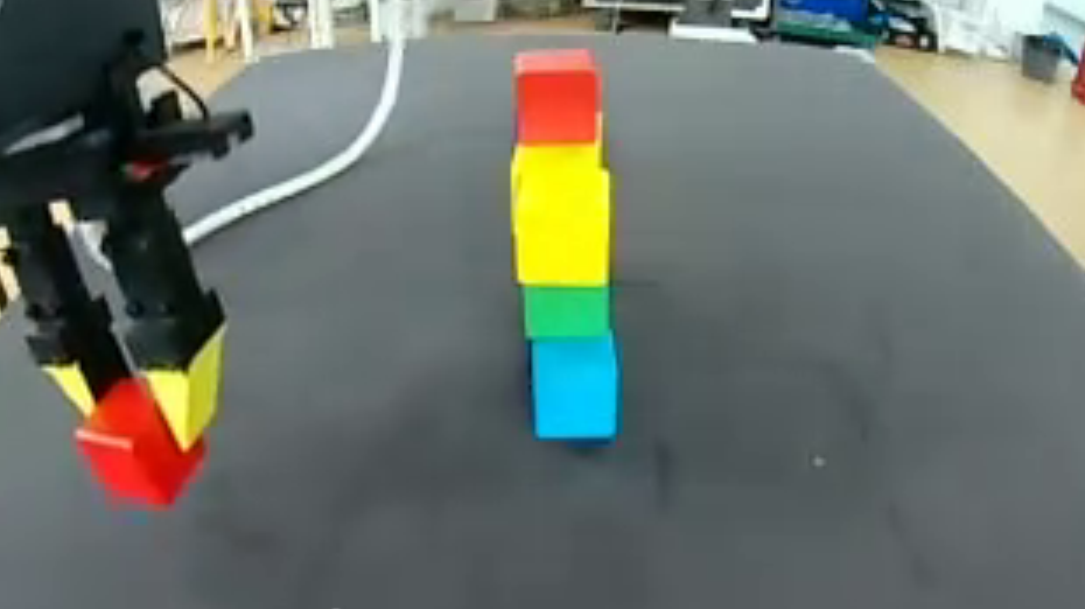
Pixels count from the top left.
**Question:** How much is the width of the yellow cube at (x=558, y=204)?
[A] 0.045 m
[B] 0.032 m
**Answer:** B

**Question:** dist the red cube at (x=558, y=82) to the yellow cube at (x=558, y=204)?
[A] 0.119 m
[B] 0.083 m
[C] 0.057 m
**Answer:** C

